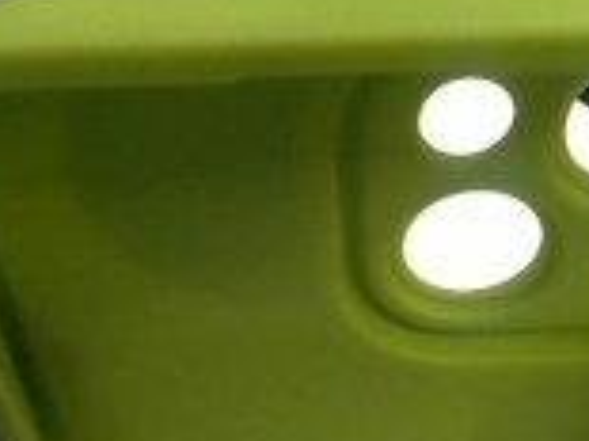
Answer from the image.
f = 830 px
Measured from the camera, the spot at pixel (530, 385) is 3in away.
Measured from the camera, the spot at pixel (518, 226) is 14in away.
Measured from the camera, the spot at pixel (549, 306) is 3in away.
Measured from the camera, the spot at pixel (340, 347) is 3in away.
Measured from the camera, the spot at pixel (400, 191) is 3in away.
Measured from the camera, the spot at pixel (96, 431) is 3in away.
